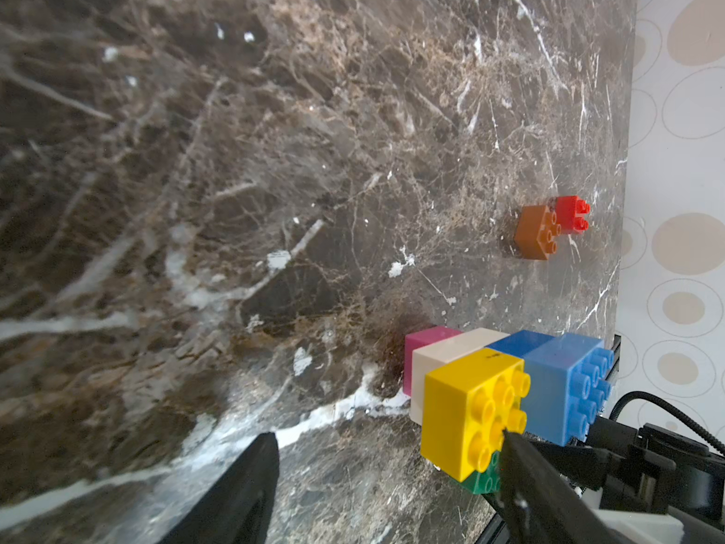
[request] Range to the yellow brick at column 470, row 409?
1) 441 mm
2) 216 mm
3) 106 mm
4) 52 mm
[reply] 3) 106 mm
[request] Is the white brick at column 453, row 353 at a shallower depth than the part-built heart at column 477, row 375?
1) No
2) Yes
[reply] 1) No
[request] Which sits in front relative to the camera, the pink brick at column 429, row 341 or the spot at column 128, row 104?
1) the pink brick at column 429, row 341
2) the spot at column 128, row 104
[reply] 2) the spot at column 128, row 104
[request] The spot at column 497, row 201 or the spot at column 332, row 454: which one is nearer the camera?
1) the spot at column 497, row 201
2) the spot at column 332, row 454
[reply] 2) the spot at column 332, row 454
[request] How far off is the pink brick at column 429, row 341 from the spot at column 536, row 265?
1) 92 mm
2) 22 mm
3) 188 mm
4) 45 mm
[reply] 3) 188 mm
[request] How do the spot at column 536, row 265 and the spot at column 68, row 32 compare, which is closer to the camera?
1) the spot at column 68, row 32
2) the spot at column 536, row 265
[reply] 1) the spot at column 68, row 32
[request] Looking at this photo, what's the depth of the spot at column 682, row 292?
1) 844 mm
2) 529 mm
3) 332 mm
4) 1348 mm
[reply] 2) 529 mm
